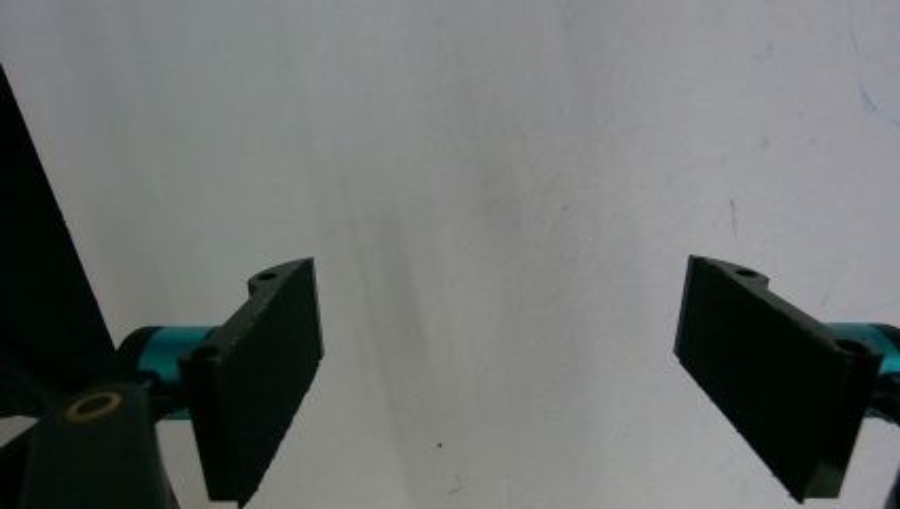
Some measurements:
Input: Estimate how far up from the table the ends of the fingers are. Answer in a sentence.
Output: To bring its tips level with the table, the hand must descend 6.0 centimetres.
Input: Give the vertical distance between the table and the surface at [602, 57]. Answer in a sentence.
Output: Relative to the table, the height of the surface at [602, 57] is 0.0 centimetres.
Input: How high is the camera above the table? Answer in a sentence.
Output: The camera is 16.8 centimetres above the table.
